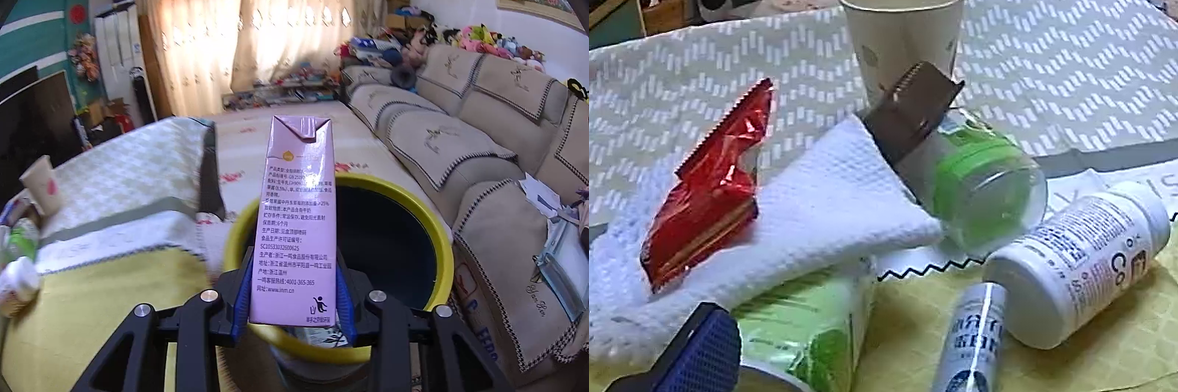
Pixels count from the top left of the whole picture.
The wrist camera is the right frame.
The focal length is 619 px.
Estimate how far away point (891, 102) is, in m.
0.31
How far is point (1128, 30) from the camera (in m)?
0.52
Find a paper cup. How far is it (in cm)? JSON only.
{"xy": [903, 31], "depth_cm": 36.2}
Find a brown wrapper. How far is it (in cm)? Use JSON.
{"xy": [911, 111], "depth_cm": 31.0}
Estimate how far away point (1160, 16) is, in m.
0.53
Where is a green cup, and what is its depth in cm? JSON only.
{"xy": [801, 367], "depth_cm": 18.0}
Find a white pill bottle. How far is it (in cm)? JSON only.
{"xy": [1072, 257], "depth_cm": 23.8}
